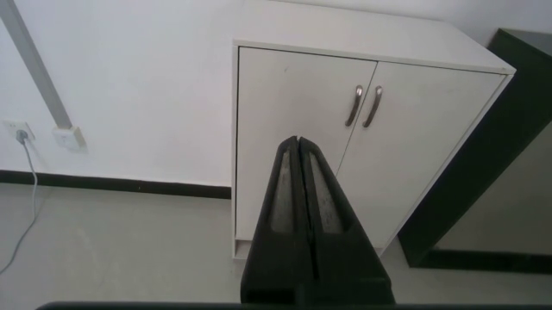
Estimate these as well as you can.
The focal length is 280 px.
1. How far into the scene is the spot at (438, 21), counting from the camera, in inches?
28.2 in.
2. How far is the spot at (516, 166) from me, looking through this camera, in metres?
0.692 m.
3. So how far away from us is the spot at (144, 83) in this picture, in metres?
0.842 m.
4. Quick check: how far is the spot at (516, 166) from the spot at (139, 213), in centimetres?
120.6 cm.
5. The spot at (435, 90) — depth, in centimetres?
54.7 cm.
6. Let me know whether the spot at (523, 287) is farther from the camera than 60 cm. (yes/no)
Yes.
